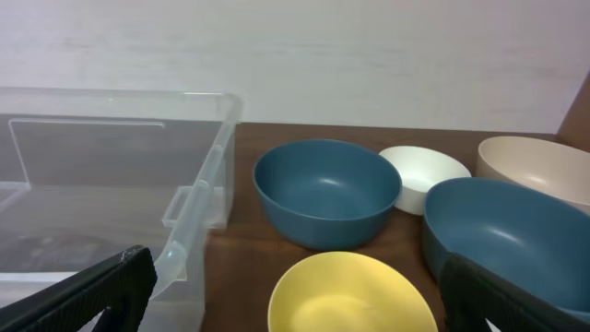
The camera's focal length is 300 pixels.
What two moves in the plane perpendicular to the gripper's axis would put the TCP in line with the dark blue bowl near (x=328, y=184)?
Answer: Right 47mm; down 123mm.
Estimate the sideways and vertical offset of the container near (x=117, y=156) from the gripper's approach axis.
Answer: Left 226mm; down 77mm.
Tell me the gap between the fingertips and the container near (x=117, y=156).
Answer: 366mm.
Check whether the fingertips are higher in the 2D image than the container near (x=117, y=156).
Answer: No.
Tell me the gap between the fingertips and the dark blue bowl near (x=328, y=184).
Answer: 316mm.
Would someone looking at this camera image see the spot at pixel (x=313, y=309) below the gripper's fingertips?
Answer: Yes.
